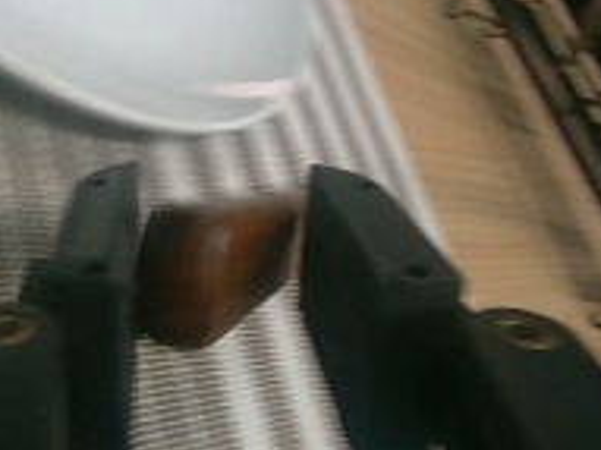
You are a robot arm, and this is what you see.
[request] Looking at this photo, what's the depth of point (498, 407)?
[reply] 7 centimeters
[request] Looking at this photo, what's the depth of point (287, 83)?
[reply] 22 centimeters
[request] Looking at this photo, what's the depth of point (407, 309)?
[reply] 8 centimeters
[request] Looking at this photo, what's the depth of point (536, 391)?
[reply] 7 centimeters
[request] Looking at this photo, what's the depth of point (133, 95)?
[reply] 16 centimeters
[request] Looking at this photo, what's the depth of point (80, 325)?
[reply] 7 centimeters
